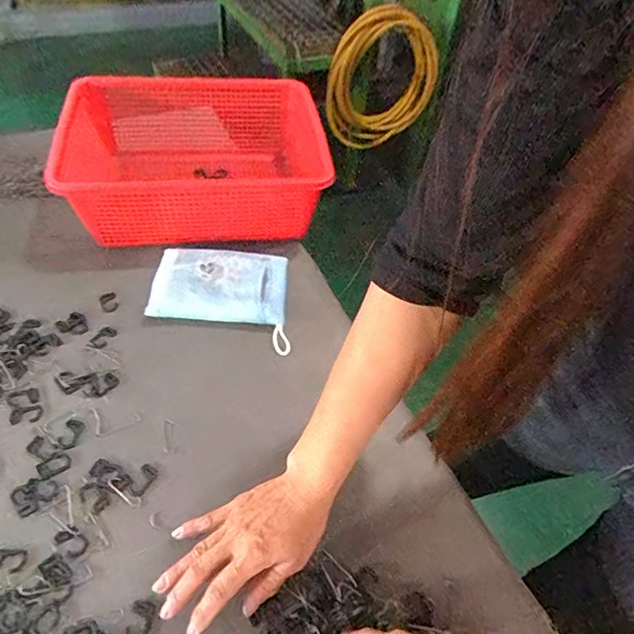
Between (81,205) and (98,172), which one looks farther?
(98,172)

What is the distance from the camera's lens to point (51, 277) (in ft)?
2.003

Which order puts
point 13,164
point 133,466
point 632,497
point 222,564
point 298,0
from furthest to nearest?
1. point 298,0
2. point 13,164
3. point 133,466
4. point 632,497
5. point 222,564

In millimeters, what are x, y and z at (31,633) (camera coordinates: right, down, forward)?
(-229, 253, 364)

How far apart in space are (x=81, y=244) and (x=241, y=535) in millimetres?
485

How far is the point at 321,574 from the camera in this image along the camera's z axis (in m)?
0.408

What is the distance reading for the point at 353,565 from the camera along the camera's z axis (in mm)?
422

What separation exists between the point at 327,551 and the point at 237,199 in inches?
16.76

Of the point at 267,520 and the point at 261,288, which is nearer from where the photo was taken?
the point at 267,520

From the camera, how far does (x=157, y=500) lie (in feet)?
1.439

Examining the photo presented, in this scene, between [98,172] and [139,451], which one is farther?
[98,172]

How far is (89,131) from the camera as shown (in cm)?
72.9

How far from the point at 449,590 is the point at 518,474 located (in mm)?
247

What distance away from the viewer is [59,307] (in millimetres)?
581

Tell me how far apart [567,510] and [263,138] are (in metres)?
0.717

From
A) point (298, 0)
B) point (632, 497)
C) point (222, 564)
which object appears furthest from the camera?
point (298, 0)

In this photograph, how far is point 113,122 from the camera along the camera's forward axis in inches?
29.06

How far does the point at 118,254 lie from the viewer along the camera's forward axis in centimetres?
66.5

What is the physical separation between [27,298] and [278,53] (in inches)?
80.07

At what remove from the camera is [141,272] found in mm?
638

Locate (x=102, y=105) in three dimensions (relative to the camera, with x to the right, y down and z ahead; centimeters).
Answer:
(-31.5, -30.9, 71.7)

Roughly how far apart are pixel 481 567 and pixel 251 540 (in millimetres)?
218

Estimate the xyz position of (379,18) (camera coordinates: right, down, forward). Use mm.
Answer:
(191, -904, 1510)
